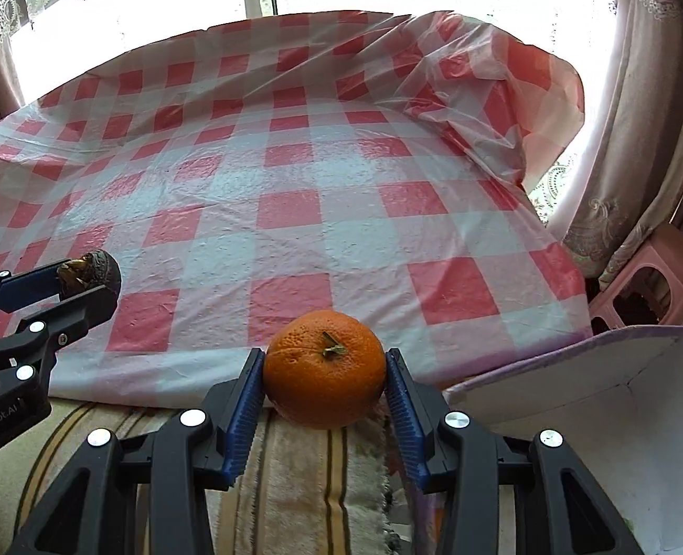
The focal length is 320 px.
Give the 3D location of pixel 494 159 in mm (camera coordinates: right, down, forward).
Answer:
(163, -124, 299)

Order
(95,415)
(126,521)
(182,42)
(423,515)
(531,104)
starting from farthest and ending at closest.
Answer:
(182,42) > (531,104) > (95,415) > (423,515) > (126,521)

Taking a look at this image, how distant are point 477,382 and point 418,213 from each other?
0.529 ft

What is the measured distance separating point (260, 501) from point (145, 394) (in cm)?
9.8

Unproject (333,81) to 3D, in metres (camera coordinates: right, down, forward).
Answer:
(-0.010, -0.347, 0.498)

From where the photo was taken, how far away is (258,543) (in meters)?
0.11

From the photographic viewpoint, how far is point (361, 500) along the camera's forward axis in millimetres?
144

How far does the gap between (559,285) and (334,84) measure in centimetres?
48.4

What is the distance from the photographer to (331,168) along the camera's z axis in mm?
331

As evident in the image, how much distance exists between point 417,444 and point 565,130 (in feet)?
1.29

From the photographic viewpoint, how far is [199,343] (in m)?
0.19

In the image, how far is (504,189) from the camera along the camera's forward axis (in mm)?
294

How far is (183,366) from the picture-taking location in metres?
0.18

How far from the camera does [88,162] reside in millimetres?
423

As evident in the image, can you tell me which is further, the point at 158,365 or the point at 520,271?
the point at 520,271

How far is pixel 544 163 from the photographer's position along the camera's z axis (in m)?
0.32

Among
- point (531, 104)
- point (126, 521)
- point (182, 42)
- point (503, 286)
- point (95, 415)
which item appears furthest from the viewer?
point (182, 42)

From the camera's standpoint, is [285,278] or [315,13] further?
[315,13]

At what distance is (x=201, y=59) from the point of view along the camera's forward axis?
1.578 ft

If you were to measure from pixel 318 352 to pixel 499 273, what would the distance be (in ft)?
0.60

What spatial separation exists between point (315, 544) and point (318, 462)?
0.05 metres

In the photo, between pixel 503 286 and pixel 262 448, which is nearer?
pixel 262 448

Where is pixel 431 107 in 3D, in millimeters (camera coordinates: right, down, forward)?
(130, -239, 401)
